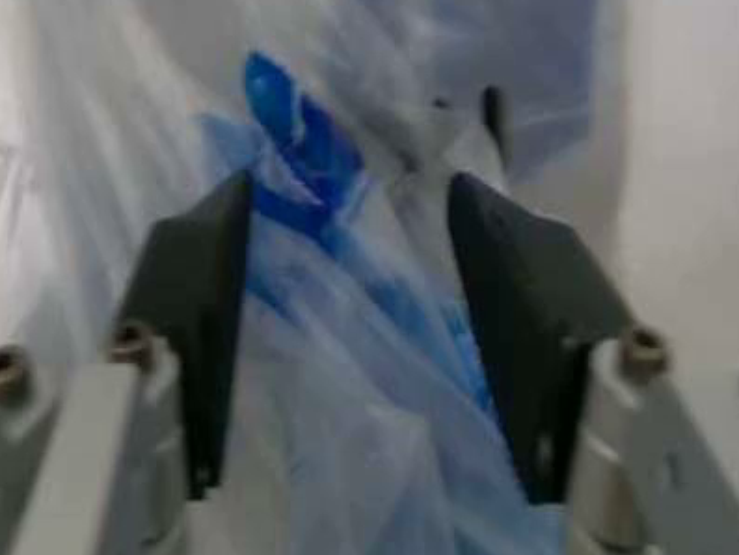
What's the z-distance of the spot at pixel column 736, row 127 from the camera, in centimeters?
Somewhere near 23.6 centimeters.
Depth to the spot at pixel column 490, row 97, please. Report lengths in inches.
Its depth is about 8.2 inches.
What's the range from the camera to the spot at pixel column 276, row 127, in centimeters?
Roughly 19.1 centimeters.
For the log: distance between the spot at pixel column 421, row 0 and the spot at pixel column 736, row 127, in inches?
They're about 5.0 inches apart.
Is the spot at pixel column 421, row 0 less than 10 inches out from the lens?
yes
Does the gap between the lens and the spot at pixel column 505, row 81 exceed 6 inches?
yes
